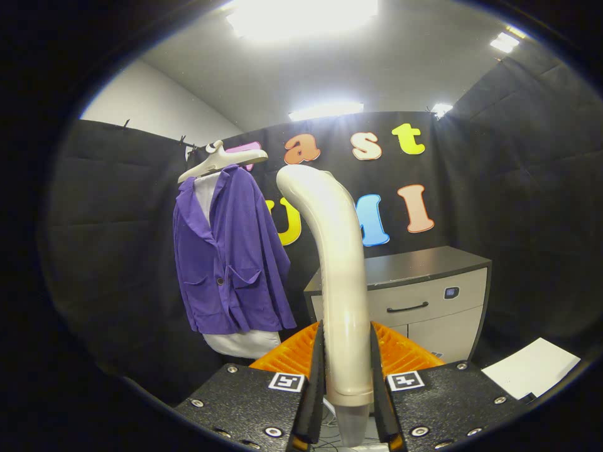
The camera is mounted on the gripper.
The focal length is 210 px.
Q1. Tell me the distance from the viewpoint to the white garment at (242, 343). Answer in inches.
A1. 19.9

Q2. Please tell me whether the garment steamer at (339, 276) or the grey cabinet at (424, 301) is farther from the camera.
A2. grey cabinet

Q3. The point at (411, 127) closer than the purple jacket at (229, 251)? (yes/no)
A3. No

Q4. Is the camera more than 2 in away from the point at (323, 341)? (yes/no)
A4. Yes

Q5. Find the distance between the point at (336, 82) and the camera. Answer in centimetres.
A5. 226.6

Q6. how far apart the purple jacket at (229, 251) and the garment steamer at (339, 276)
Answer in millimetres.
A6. 494

